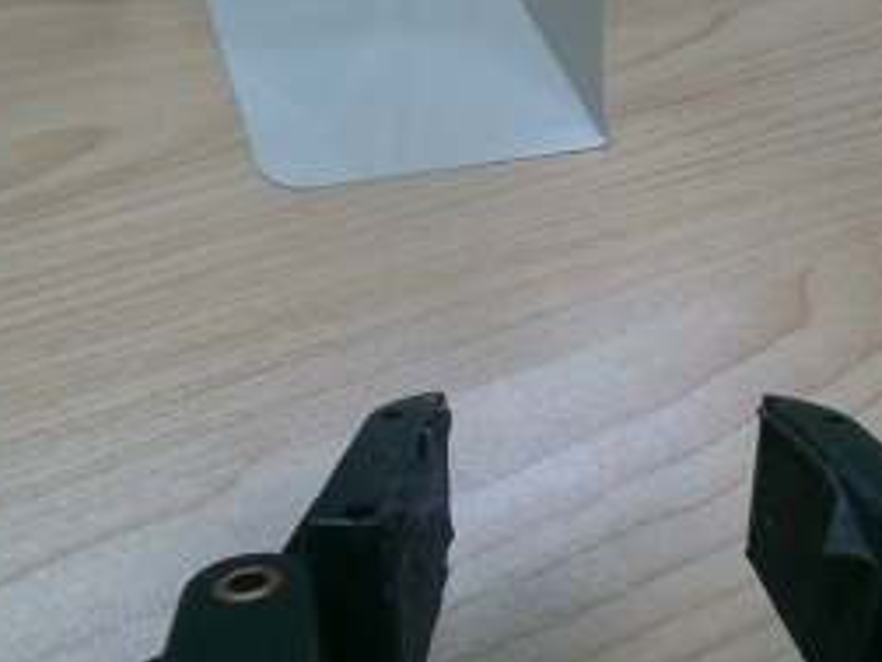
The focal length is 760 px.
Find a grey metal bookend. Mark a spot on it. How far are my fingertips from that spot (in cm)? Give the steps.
Where the fingertips would meet: pixel (598, 458), depth ≈ 11.2 cm
Grey metal bookend: pixel (397, 85), depth ≈ 19.0 cm
Forward = object depth - fingertip depth = 19.0 - 11.2 = 7.8 cm
Right of the fingertips ≈ -4.3 cm
Down from the fingertips ≈ -8.9 cm
Distance = √(forward² + right² + down²) = √(7.8² + (-4.3)² + (-8.9)²) = 12.6 cm
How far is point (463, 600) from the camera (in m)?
0.125
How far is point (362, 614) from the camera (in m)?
0.074
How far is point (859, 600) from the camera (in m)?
0.075
